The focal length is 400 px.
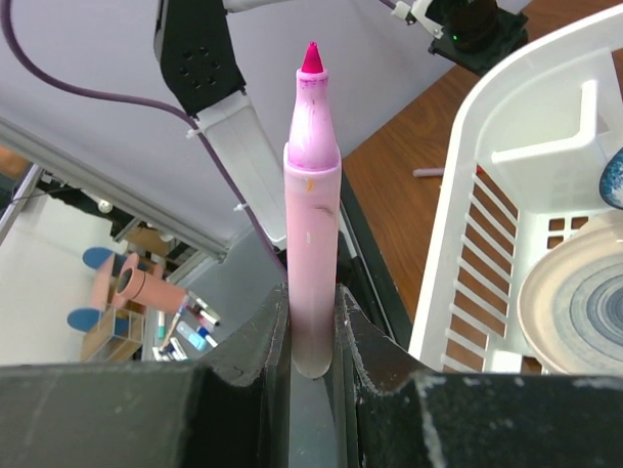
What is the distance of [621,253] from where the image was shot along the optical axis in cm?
34.8

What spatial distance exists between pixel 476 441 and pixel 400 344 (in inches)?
2.14

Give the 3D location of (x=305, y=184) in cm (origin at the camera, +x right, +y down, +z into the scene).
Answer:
(-0.1, -1.2, 9.8)

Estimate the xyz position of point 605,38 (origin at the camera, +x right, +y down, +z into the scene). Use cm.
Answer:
(25.3, -16.8, 34.3)

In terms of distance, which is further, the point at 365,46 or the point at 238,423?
the point at 365,46

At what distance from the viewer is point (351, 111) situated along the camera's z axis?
73.8 cm

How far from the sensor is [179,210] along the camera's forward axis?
814 mm

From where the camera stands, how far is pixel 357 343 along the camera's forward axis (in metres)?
0.09

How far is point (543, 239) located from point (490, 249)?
66 mm

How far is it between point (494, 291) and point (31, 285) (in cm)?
261.5

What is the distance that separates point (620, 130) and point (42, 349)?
2.56 m

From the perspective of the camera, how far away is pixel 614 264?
0.34 metres

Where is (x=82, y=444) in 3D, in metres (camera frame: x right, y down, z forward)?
(-0.017, 0.016, 0.030)

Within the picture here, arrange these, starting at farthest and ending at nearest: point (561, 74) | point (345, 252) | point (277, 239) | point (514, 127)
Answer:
point (345, 252) > point (277, 239) > point (514, 127) > point (561, 74)

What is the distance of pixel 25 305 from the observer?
7.213ft

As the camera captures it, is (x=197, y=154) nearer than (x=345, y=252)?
No

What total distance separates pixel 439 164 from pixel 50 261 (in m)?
2.60

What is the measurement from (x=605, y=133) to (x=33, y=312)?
2630 millimetres

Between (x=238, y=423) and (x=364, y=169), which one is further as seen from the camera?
(x=364, y=169)

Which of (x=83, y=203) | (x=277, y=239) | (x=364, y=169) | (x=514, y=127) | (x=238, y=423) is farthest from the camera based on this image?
(x=83, y=203)

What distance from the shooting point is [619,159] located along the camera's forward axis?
0.37 metres

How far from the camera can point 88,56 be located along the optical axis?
58.8 cm

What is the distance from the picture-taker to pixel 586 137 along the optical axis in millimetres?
354
